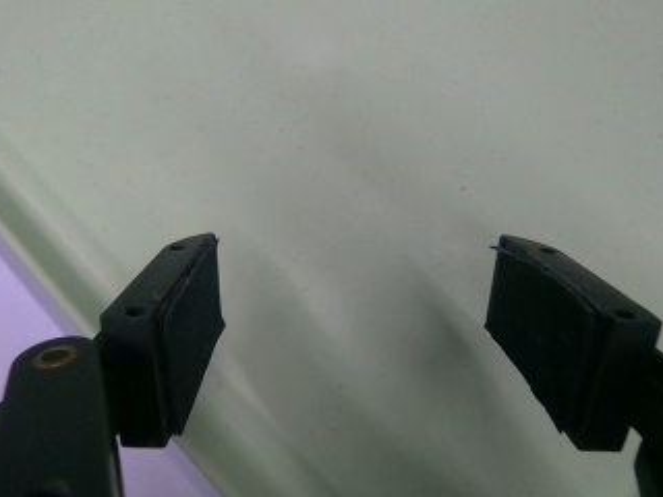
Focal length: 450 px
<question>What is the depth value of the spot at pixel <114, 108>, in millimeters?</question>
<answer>135 mm or so.</answer>
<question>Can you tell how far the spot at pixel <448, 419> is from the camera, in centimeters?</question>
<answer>The spot at pixel <448, 419> sits about 11.5 cm away.</answer>
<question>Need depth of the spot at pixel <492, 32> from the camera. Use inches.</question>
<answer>Depth: 5.5 in.</answer>
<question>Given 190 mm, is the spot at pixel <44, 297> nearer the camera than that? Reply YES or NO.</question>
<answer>YES.</answer>
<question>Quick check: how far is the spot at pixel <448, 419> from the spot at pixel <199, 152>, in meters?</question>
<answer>Looks like 0.100 m.</answer>
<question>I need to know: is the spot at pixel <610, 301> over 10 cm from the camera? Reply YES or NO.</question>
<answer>NO.</answer>
